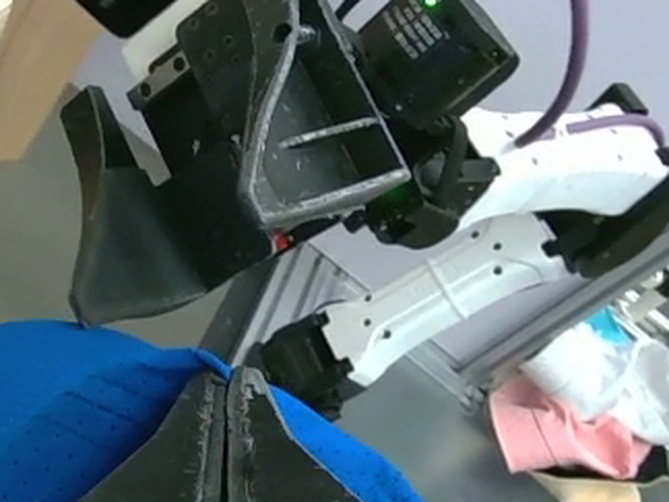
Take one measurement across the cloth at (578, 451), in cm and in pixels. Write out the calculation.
Real span ≈ 18.7 cm
Edges: (490, 410), (632, 476)
Apparent span = sqrt((632 - 490)^2 + (476 - 410)^2) = 157 px
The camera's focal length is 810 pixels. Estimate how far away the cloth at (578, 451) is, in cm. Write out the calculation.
Depth = focal length * real span / apparent span = 810 * 18.7 / 157 = 96.5 cm
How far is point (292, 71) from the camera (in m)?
0.28
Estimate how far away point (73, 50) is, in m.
0.72
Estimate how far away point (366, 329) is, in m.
0.67
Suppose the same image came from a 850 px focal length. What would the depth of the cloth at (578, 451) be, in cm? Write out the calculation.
Depth = focal length * real span / apparent span = 850 * 18.7 / 157 = 101.2 cm
